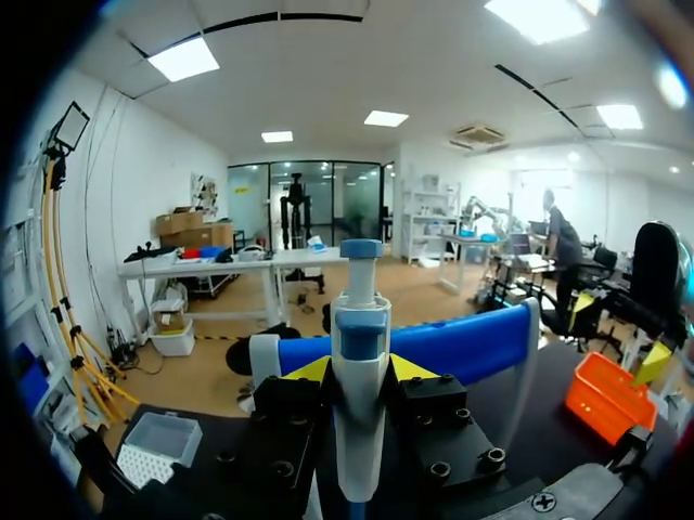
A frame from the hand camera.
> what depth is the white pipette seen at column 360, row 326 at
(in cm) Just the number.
9.7
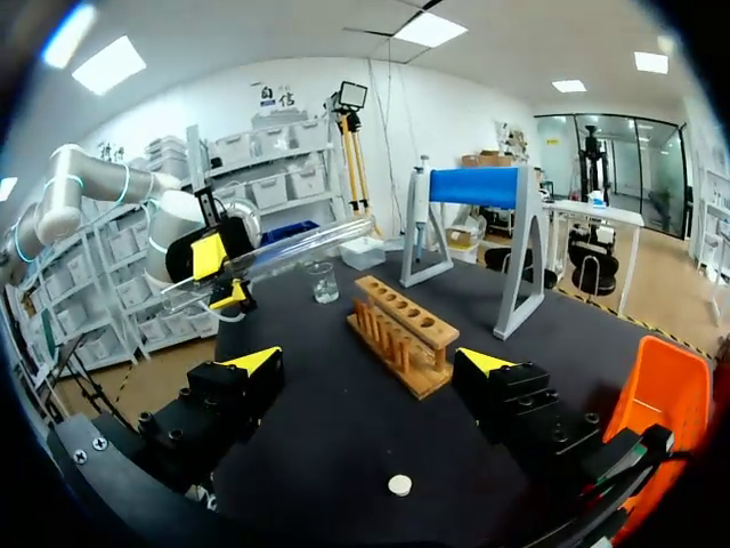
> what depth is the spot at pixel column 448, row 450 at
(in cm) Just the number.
19.8
